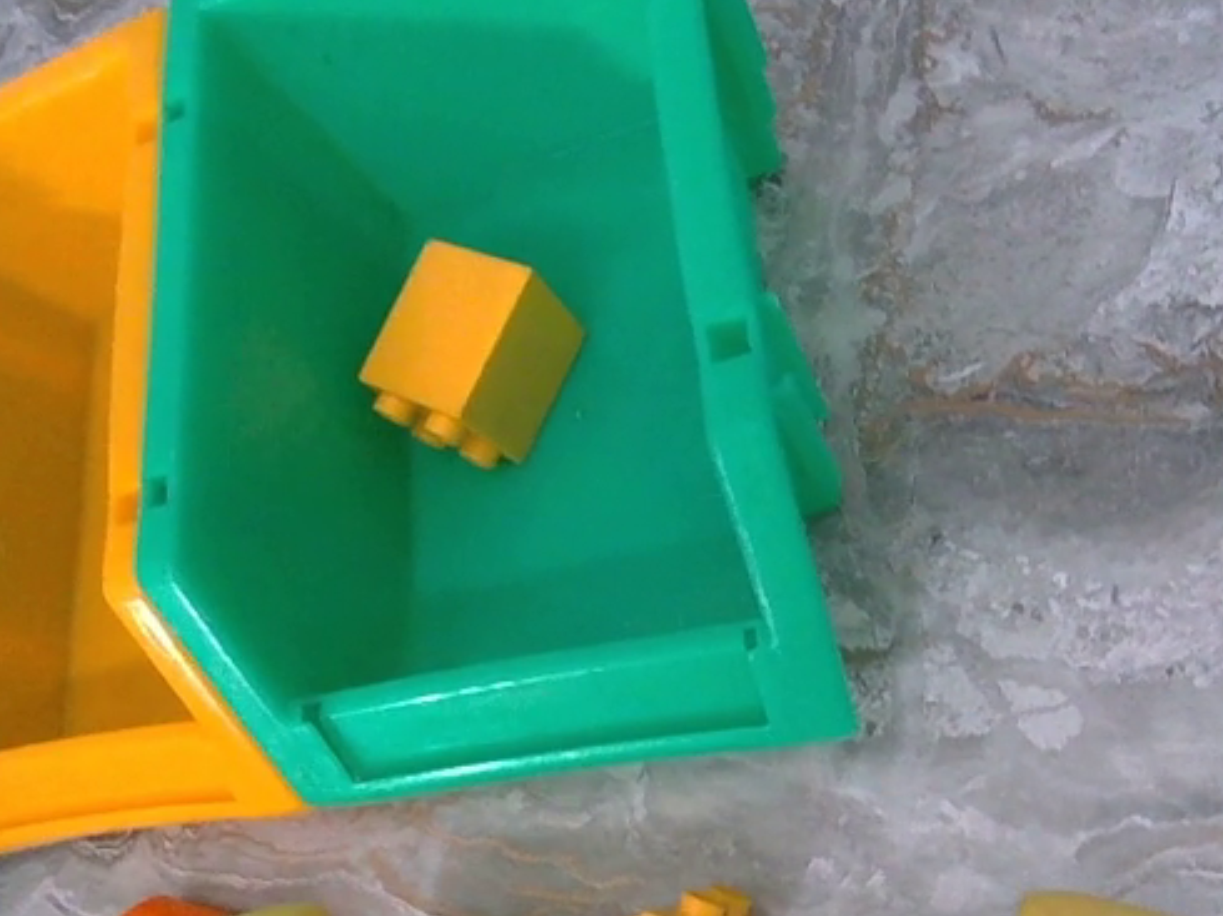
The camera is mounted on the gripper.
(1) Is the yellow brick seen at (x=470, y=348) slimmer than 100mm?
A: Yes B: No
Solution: A: Yes
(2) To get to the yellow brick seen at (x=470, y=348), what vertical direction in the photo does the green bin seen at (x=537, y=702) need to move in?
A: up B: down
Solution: A: up
